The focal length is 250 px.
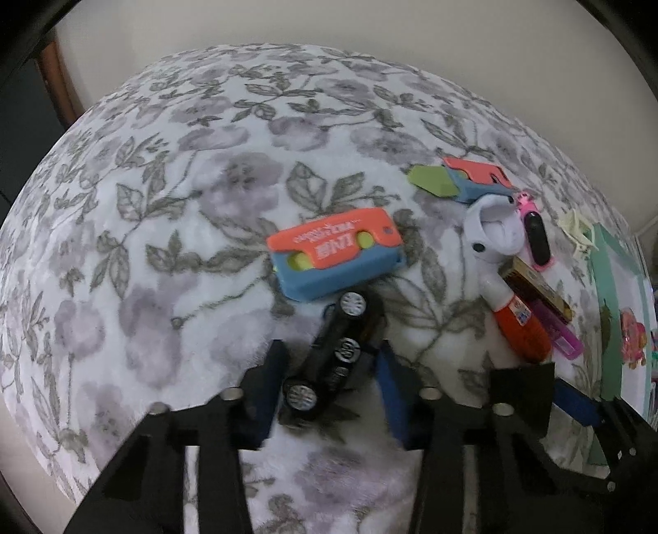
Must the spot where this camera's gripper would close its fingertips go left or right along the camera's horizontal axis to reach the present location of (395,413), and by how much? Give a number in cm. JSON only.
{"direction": "right", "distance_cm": 2.4}

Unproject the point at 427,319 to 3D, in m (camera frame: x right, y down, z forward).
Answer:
(0.060, 0.022, 0.141)

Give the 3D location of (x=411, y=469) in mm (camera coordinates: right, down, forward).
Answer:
(46, 105, 107)

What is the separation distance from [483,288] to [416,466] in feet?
0.403

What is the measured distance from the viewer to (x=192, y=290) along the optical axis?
134mm

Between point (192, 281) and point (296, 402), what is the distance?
9.2 cm

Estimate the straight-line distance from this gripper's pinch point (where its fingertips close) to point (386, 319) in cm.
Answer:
3.7

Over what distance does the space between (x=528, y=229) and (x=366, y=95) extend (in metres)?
0.225

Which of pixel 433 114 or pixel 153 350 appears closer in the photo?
pixel 153 350

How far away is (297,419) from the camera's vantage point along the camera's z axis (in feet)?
0.330

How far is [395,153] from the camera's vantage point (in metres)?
0.194

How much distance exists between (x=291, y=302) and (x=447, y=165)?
0.529ft

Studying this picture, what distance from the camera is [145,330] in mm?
121

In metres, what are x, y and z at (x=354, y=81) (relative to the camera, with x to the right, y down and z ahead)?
(0.034, -0.257, 0.247)

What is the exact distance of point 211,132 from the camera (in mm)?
187

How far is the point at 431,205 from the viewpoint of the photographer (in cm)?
17.5

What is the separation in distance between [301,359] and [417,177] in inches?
5.97

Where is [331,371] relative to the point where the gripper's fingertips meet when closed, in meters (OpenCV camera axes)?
(0.002, 0.006, -0.021)

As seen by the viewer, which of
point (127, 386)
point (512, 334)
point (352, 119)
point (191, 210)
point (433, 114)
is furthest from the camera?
point (433, 114)

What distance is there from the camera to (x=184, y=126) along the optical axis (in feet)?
0.630

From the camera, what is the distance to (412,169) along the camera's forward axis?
0.564 ft

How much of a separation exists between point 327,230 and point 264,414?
3.73 inches

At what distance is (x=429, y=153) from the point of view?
0.200 m

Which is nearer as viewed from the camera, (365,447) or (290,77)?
(365,447)

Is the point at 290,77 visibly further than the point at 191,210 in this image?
Yes

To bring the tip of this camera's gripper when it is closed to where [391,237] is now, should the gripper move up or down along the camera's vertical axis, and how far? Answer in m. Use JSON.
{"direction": "up", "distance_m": 0.060}

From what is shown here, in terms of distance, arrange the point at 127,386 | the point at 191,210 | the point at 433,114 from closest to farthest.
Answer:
the point at 127,386
the point at 191,210
the point at 433,114
